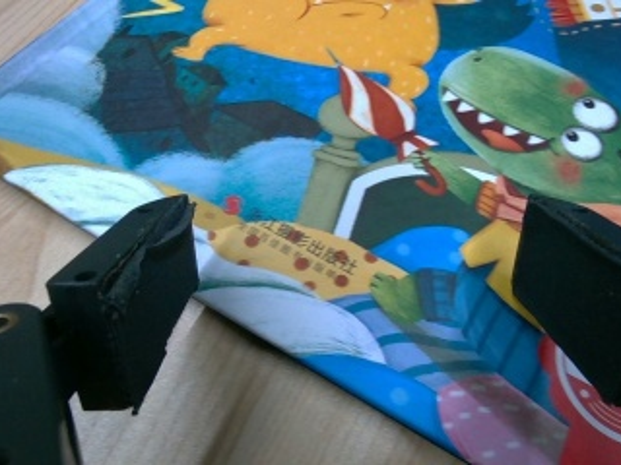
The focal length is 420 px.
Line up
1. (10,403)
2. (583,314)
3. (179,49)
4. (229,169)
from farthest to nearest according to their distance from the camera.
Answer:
(179,49) → (229,169) → (583,314) → (10,403)

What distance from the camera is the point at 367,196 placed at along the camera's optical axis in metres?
0.109

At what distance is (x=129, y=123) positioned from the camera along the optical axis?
13.3 cm

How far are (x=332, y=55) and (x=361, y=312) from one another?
82mm

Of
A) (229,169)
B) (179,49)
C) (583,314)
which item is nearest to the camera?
(583,314)

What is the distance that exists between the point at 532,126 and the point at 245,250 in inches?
3.59

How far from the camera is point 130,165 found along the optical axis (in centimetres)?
12.7

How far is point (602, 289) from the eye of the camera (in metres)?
0.068

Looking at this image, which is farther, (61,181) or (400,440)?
(61,181)

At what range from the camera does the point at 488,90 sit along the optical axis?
0.131 m

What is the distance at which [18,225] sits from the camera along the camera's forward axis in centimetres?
12.0

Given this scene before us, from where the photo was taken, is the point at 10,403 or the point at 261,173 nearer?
the point at 10,403

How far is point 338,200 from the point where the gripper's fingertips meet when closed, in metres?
0.004

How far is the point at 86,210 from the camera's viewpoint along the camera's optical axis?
0.121 metres

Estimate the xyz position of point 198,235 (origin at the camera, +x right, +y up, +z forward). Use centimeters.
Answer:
(-2.9, -0.1, 11.0)

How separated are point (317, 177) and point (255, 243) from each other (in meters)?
0.024

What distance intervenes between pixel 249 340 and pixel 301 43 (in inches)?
3.68

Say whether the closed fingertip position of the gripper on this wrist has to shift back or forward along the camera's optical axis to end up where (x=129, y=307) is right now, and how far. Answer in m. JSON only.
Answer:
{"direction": "back", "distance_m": 0.038}

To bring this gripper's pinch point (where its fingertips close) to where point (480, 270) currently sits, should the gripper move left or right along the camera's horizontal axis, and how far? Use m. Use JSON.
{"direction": "right", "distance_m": 0.032}

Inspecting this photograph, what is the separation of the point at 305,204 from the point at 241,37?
0.233ft

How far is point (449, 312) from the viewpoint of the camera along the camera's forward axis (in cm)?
9.8

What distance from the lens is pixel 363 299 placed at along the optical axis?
0.104m

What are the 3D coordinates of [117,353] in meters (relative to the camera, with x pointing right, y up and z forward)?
(-0.030, -0.019, 0.066)

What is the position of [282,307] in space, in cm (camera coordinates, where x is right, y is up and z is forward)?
(-0.7, -1.8, 10.4)

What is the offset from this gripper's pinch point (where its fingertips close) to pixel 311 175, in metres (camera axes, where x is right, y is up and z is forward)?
(-0.009, 0.010, 0.004)

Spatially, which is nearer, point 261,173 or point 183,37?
point 261,173

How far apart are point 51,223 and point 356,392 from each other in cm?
9.5
